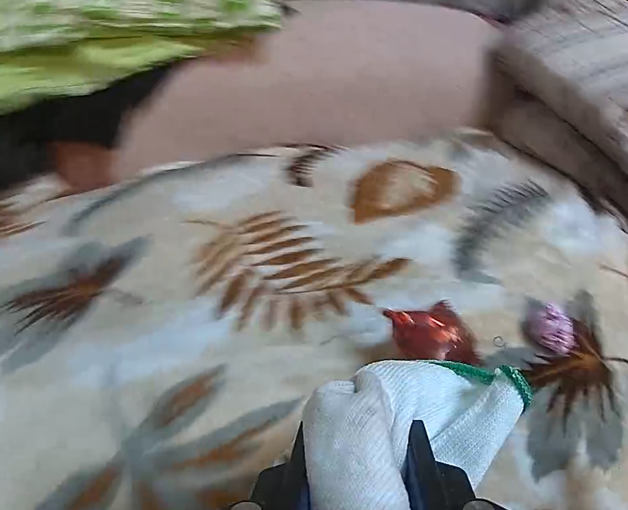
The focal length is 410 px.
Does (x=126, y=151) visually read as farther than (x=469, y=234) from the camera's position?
Yes

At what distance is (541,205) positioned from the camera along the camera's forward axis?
39.9cm

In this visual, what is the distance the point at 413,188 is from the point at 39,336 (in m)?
0.371

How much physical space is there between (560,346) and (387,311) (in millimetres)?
124

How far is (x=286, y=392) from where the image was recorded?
21.6cm

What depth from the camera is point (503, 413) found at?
0.110 meters

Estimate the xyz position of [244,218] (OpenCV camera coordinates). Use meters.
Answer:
(-0.061, -0.033, 0.360)

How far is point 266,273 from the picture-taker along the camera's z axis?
0.297 meters

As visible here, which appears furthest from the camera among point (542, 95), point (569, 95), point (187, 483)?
point (542, 95)

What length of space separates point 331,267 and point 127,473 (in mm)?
198

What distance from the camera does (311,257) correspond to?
31.4 cm

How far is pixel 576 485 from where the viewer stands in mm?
161

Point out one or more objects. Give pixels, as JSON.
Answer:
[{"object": "green cuff", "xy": [519, 384]}]

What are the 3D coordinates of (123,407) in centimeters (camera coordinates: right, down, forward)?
(-10.9, 8.0, 20.0)

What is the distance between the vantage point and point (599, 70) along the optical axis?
41.0cm

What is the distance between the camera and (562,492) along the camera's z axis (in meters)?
0.159

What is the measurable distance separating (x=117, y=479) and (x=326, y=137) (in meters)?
0.469

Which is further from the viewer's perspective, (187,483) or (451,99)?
(451,99)
